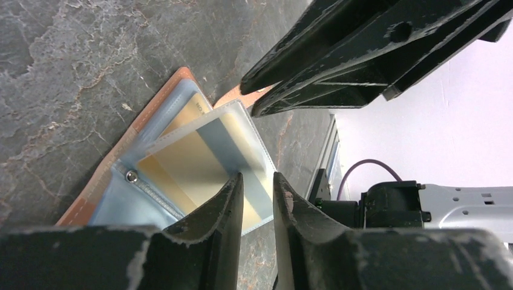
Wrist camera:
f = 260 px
Input: How much lateral travel brings the tool tip in line with the orange-yellow card at (181, 169), in centimetres? Format: JSON Positive means right.
Output: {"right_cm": -4.0}
